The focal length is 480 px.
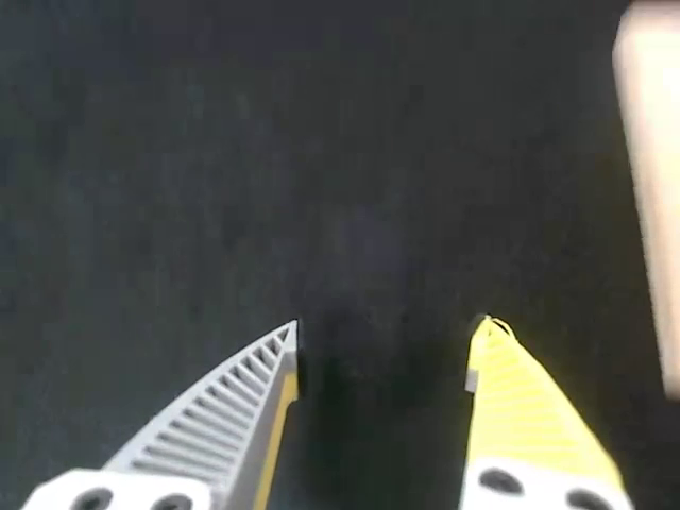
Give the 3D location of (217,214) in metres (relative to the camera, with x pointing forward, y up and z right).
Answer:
(0.151, 0.011, -0.035)

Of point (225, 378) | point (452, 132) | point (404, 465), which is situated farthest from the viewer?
point (452, 132)

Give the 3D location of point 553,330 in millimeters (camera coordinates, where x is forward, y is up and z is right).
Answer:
(143, -24, 66)

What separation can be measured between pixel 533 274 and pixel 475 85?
0.203 feet

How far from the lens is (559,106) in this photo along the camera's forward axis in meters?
0.152

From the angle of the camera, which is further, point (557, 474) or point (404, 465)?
point (404, 465)

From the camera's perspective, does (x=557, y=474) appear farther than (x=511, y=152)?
No

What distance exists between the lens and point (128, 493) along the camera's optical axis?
0.071m

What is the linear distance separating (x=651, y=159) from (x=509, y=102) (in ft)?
0.152

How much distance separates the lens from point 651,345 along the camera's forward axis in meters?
0.141

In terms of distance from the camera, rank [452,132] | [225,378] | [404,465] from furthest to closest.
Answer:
1. [452,132]
2. [404,465]
3. [225,378]

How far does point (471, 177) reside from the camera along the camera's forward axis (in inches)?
5.90

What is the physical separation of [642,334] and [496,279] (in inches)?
1.73

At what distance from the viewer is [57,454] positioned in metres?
0.136

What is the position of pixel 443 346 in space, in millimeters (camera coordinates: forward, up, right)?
(143, -29, 34)

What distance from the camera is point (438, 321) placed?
0.473 feet

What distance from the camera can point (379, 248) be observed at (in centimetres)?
14.8

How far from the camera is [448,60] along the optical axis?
0.511 ft

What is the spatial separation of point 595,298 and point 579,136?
0.050 m

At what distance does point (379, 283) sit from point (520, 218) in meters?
0.047

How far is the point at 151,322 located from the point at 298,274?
0.047 m

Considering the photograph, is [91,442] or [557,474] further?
[91,442]

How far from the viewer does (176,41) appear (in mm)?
161
